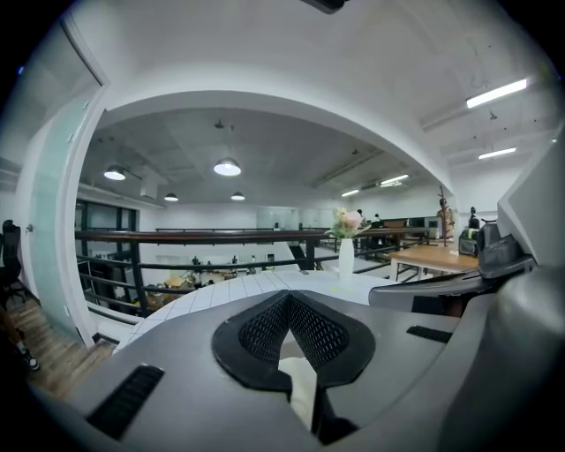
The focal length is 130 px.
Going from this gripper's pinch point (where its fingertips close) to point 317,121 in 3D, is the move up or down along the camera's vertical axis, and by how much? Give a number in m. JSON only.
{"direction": "up", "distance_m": 1.128}

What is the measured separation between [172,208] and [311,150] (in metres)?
5.36

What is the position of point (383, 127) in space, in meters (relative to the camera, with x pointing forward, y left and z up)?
(1.302, -1.290, 1.298)

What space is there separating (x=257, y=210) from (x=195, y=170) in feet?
8.75

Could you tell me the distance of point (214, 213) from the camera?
15.601 feet

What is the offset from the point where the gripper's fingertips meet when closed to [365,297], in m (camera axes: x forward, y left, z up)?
(0.320, -0.295, -0.221)

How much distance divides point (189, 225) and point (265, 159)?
371.1 cm

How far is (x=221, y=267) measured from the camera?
2.663 feet

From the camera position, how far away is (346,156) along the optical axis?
3.63 m

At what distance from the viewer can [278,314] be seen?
88 millimetres

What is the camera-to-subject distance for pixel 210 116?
1968 millimetres

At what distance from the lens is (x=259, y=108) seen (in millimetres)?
982

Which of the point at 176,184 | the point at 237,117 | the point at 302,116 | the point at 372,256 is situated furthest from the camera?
the point at 176,184

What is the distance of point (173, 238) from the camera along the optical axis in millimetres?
701

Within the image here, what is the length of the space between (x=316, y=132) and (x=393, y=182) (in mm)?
3792

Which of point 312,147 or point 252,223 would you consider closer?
point 312,147

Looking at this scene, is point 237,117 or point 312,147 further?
point 312,147

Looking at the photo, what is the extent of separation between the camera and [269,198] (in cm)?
518.8

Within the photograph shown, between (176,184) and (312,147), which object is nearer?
(312,147)

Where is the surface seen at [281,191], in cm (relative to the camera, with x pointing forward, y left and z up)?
(528.2, 20.4, 137.5)

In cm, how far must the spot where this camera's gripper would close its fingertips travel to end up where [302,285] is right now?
51.2

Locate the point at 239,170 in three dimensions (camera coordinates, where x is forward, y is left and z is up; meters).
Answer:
(2.338, 0.874, 1.024)

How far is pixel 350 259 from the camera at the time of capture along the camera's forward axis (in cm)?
59.7

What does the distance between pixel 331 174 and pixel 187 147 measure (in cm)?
469.8

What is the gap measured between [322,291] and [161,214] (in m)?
6.29

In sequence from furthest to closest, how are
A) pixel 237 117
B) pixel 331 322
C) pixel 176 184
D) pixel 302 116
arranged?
pixel 176 184 → pixel 237 117 → pixel 302 116 → pixel 331 322

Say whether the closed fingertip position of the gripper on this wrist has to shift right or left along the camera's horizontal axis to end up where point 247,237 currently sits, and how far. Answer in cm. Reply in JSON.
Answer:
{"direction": "left", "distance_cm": 26.0}
